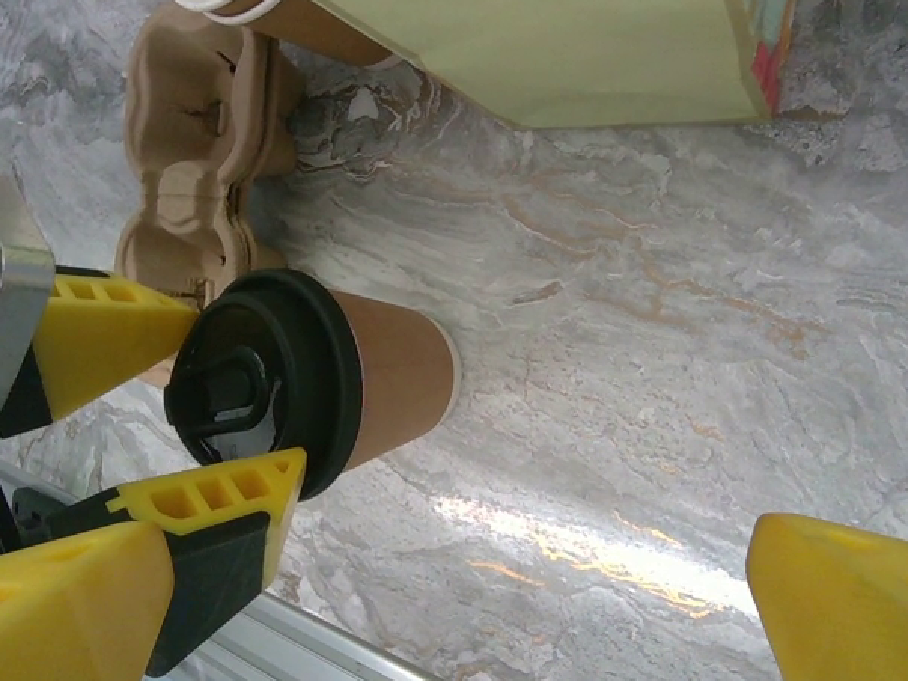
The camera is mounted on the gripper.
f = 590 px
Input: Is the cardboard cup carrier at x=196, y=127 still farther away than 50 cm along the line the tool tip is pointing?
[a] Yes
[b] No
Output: b
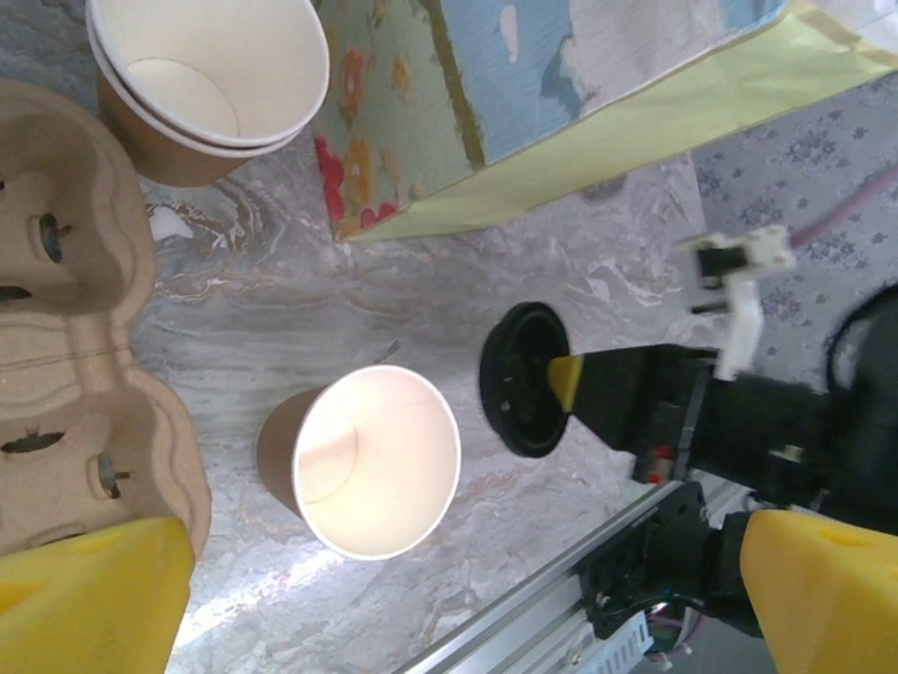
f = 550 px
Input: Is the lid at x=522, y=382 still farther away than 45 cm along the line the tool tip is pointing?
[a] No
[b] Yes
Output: a
